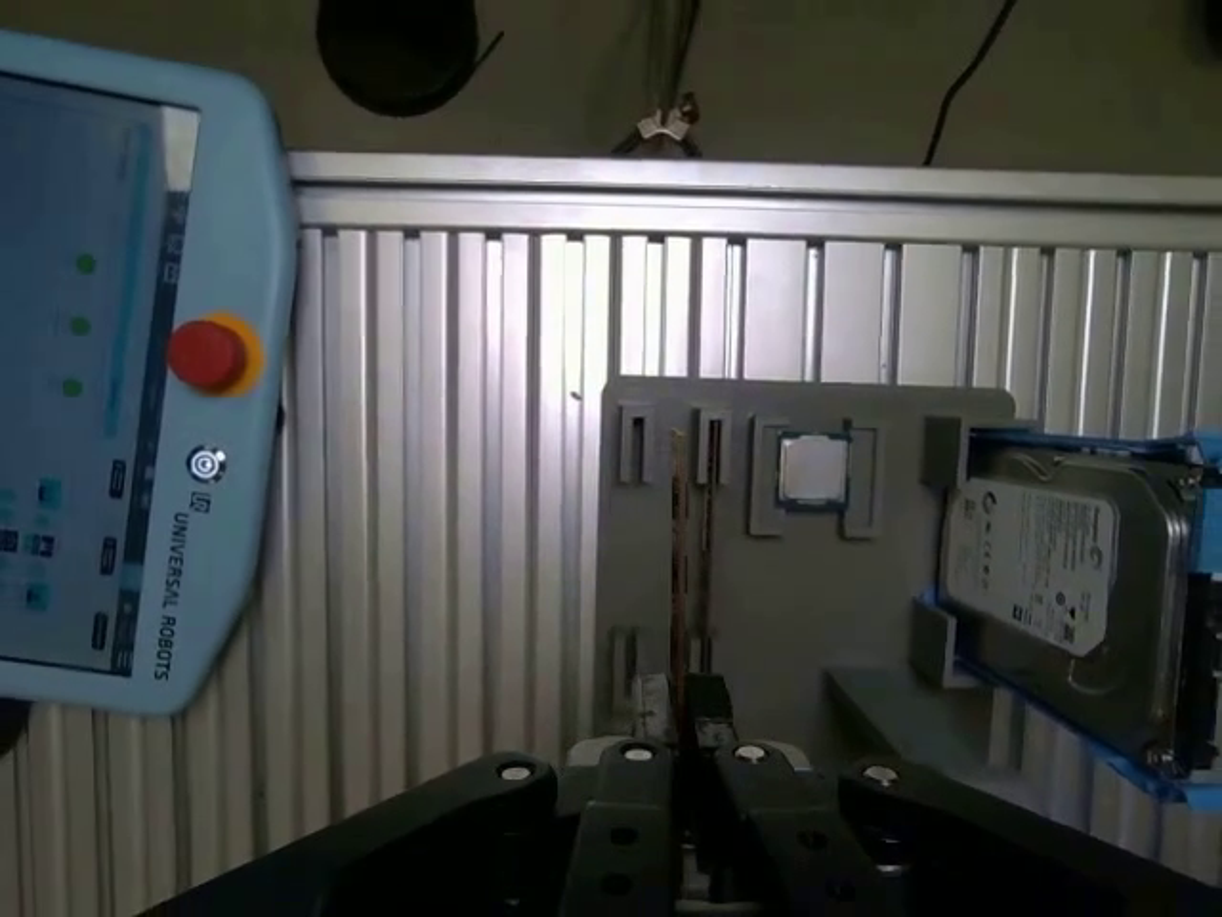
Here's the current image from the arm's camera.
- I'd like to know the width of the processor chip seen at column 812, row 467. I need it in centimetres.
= 3.3
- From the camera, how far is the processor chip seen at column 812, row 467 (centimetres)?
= 36.1
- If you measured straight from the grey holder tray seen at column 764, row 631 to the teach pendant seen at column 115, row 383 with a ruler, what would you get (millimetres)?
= 327
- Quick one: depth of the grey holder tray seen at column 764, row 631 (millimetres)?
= 379
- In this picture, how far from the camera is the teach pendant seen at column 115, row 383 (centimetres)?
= 33.7
